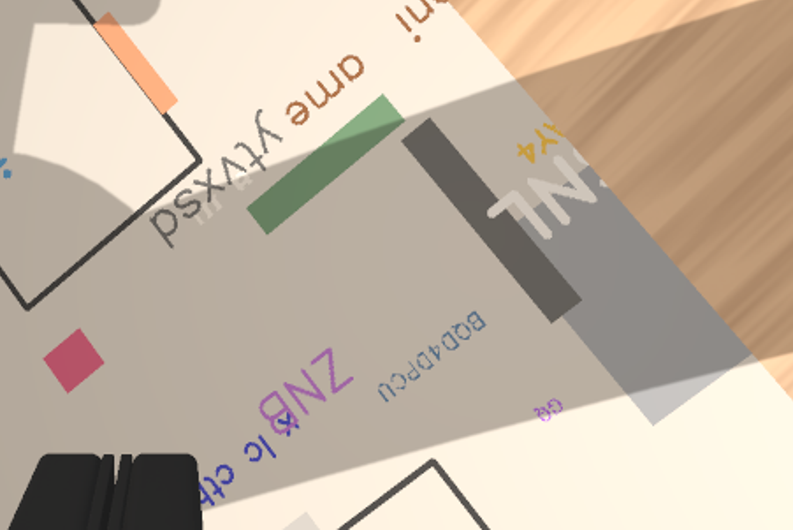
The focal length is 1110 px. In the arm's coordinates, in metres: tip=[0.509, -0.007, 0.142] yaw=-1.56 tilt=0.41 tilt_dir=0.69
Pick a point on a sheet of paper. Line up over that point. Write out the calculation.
Sheet of paper: pixel (136, 196)
Going straight down, the gripper lands at: (296, 377)
Gap right in the image ≈ -0.036 m
Gap up in the image ≈ 0.036 m
Image right, in the arm's axes = (cos(yaw), sin(yaw)) = (cos(-1.56), sin(-1.56)) = (0.011, -1.000)
Image up, in the arm's axes = (-sin(yaw), cos(yaw)) = (1.000, 0.011)
Move = gap right × image right + gap up × image up = -0.036 × (0.011, -1.000) + 0.036 × (1.000, 0.011) = (0.036, 0.036) m
New position = tip + move = (0.509, -0.007) + (0.036, 0.036) = (0.545, 0.029) m
Length of the move = √(0.036² + 0.036²) = 0.051 m
Lined up to begin with (within 0.02 m)? 0.051 ≥ 0.02, so no
